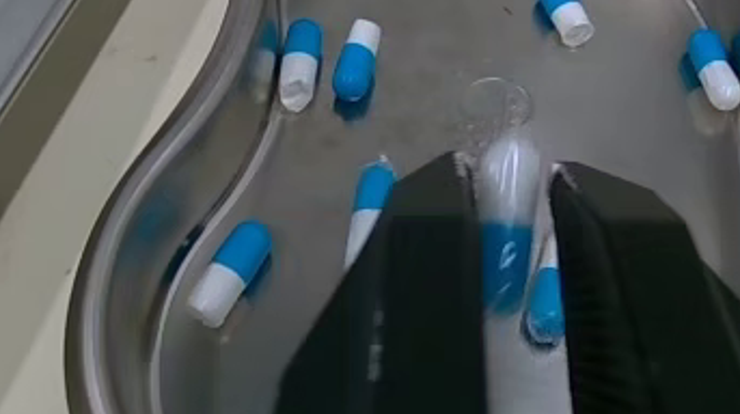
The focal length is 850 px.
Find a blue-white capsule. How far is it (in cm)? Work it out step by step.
Location: (244, 249)
Edge pixels: (199, 320), (262, 224)
Span in the image = √((262 - 199)² + (320 - 224)²) = 115 px
Actual span ≈ 1.9 cm
Depth = focal length · actual span / span in the image = 850 · 1.9 / 115 = 14.0 cm
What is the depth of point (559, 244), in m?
0.10
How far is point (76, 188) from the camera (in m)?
0.15
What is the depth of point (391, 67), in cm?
17.8
